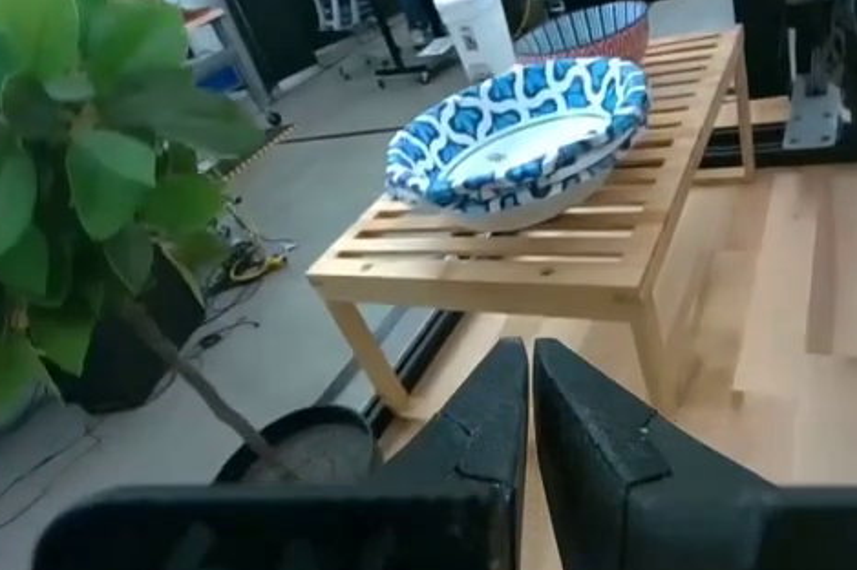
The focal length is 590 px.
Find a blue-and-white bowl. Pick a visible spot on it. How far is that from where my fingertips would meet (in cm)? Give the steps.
Where the fingertips would meet: pixel (529, 363), depth ≈ 11.0 cm
Blue-and-white bowl: pixel (519, 136), depth ≈ 46.3 cm
Ahead = object depth - fingertip depth = 46.3 - 11.0 = 35.3 cm
Right of the fingertips ≈ 2.5 cm
Down from the fingertips ≈ -11.6 cm
Straight-line distance = √(ahead² + right² + down²) = √(35.3² + 2.5² + (-11.6)²) = 37.2 cm
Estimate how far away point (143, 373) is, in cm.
233.9
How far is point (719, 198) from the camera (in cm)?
63.8
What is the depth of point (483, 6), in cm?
363.3
